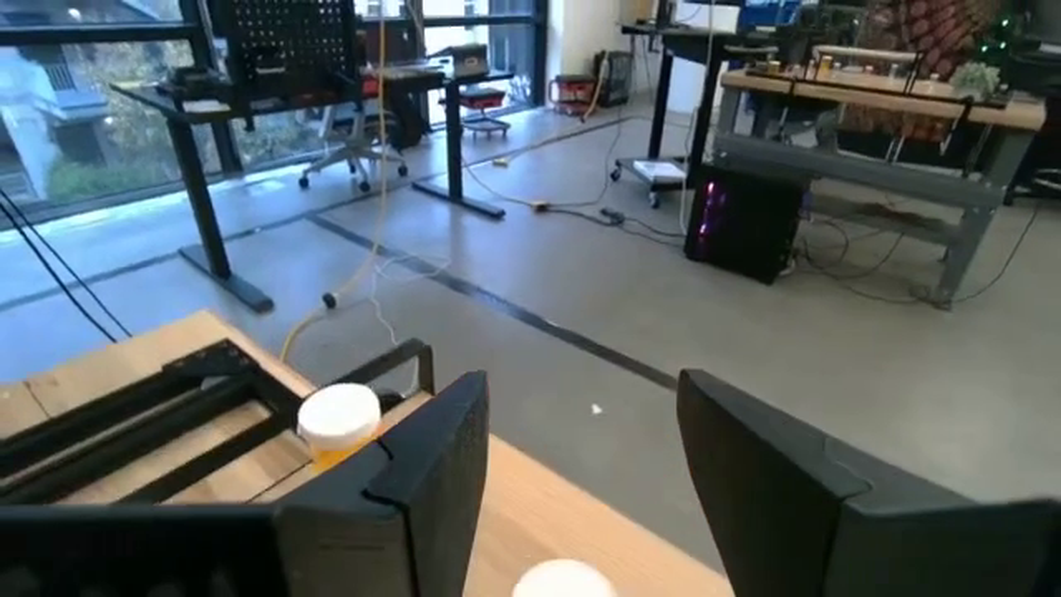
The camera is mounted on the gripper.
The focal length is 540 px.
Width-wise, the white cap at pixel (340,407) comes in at 2.6 centimeters.
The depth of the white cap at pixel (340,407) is 18.2 centimeters.
